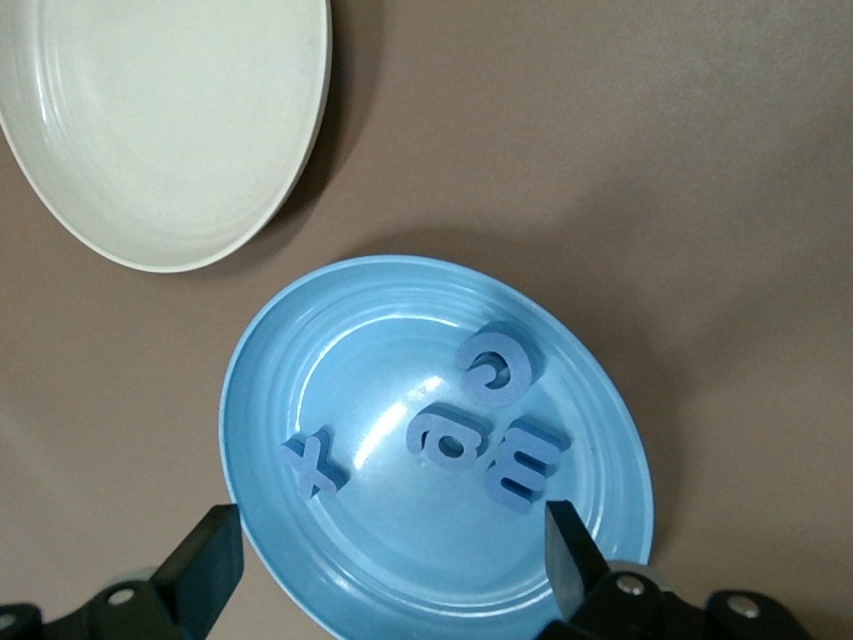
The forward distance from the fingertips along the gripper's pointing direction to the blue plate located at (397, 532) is 85 mm.
